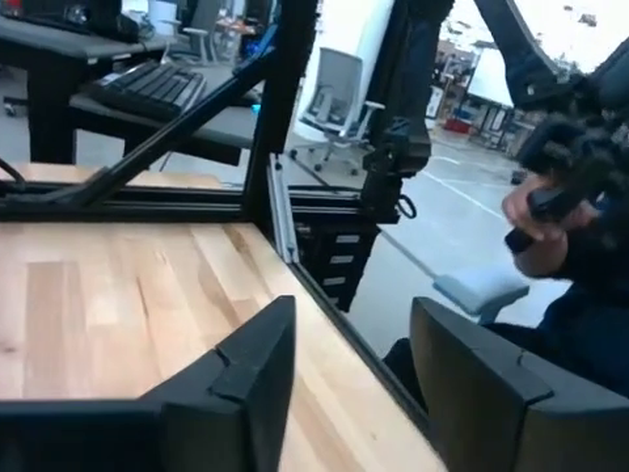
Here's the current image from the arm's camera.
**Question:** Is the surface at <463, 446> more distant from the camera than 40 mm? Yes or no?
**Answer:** Yes.

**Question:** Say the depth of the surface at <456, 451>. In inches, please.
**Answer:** ~3.1 in.

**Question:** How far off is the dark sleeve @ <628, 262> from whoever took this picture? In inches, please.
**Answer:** ~23.6 in.

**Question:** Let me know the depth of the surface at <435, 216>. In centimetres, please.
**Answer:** ~315.2 cm.

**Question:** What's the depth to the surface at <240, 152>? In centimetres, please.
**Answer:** ~75.4 cm.

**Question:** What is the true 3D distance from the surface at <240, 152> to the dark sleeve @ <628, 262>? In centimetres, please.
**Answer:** ~62.9 cm.

